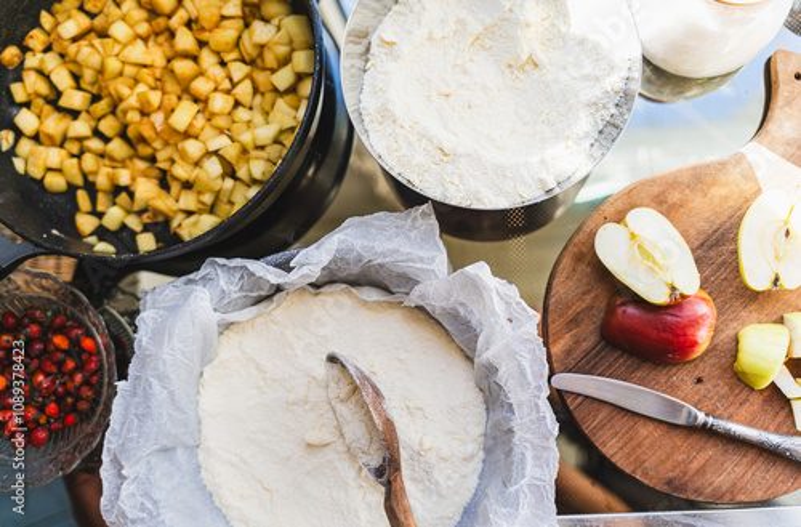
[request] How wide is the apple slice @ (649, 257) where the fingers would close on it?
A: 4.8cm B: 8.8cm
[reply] A: 4.8cm
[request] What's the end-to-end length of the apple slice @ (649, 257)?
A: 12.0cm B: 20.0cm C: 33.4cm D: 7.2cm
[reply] D: 7.2cm
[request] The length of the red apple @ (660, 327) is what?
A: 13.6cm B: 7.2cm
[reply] B: 7.2cm
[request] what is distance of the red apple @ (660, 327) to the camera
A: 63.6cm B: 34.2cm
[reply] A: 63.6cm
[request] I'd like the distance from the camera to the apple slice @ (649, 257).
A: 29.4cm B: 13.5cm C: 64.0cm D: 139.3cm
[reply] C: 64.0cm
